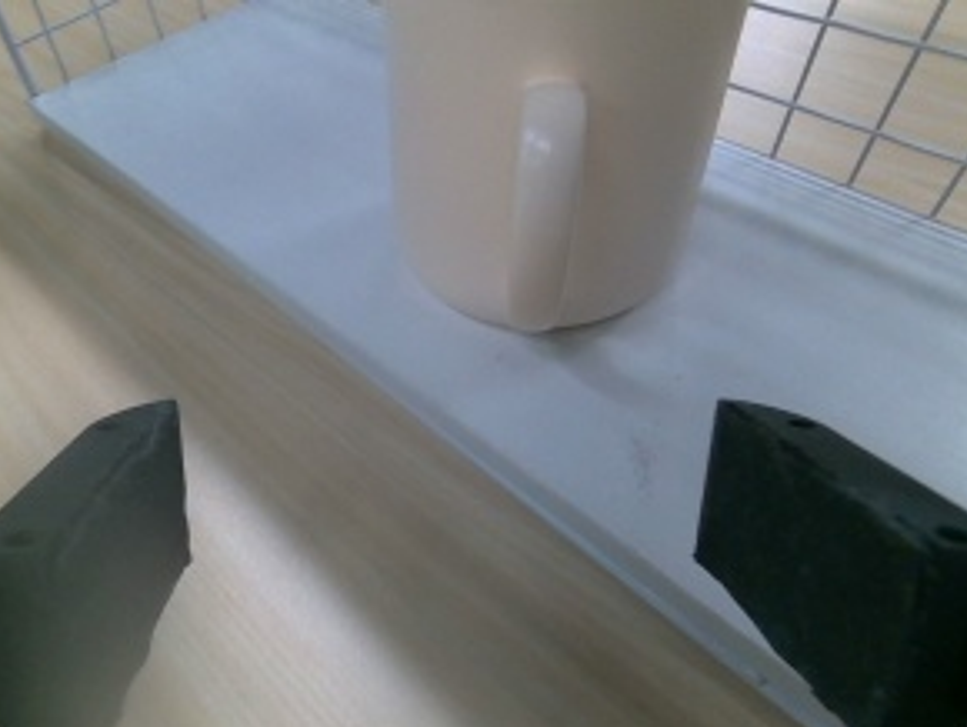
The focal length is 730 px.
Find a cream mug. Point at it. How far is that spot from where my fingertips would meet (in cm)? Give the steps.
Where the fingertips would meet: at (436, 441), depth ~ 11.2 cm
Cream mug: at (555, 91), depth ~ 14.5 cm
Ahead = object depth - fingertip depth = 14.5 - 11.2 = 3.3 cm
Right of the fingertips ~ 2.7 cm
Down from the fingertips ~ -6.8 cm
Distance = sqrt(ahead**2 + right**2 + down**2) = sqrt(3.3**2 + 2.7**2 + (-6.8)**2) = 8.0 cm
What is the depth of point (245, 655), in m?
0.167
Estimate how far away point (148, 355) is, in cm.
23.2
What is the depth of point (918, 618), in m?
0.065
